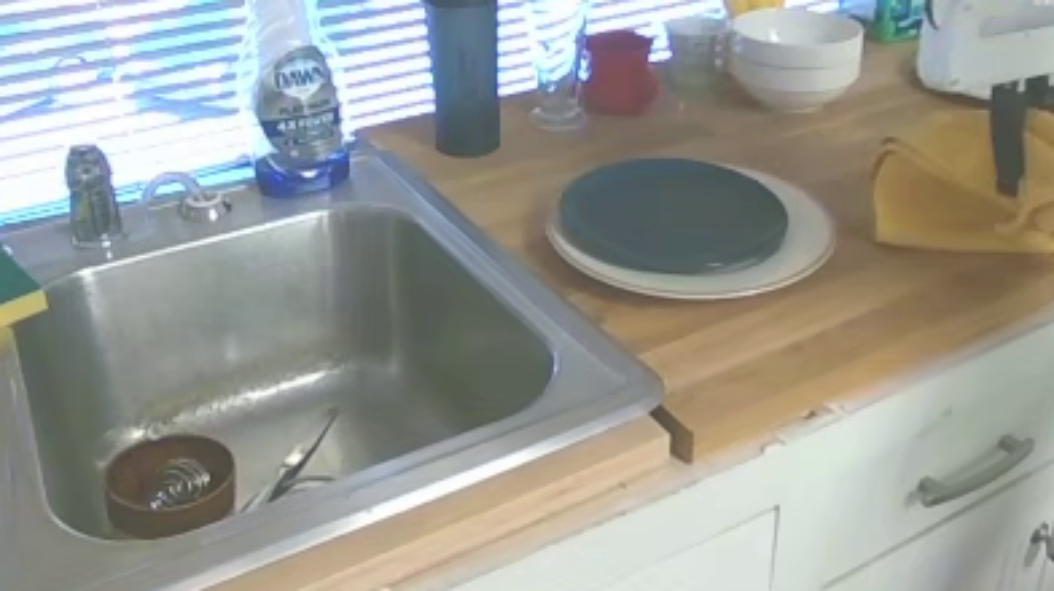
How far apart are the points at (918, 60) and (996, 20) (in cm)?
6.3
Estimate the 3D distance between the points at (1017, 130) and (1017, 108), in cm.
1.8
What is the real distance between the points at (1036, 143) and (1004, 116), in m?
0.037
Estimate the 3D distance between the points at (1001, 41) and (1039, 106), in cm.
7.8
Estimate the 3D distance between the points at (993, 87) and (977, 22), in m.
0.072
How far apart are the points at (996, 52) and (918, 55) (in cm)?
5.7
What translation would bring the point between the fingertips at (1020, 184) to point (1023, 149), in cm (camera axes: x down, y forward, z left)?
-2.8, -2.3, 0.9
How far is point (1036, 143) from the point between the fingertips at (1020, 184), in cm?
3.8
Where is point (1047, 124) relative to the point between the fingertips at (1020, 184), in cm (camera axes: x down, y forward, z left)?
-4.8, -1.9, -1.3
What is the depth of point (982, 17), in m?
0.807
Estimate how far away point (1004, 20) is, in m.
0.816
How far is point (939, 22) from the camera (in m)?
0.802
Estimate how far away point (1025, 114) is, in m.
0.852
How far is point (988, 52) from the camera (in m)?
0.813
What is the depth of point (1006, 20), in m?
0.817
